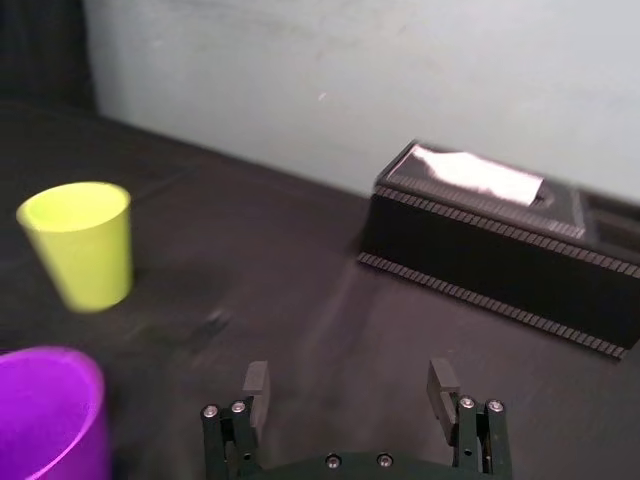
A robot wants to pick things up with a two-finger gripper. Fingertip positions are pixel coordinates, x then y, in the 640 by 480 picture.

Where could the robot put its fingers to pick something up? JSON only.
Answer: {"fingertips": [[15, 252], [146, 228]]}

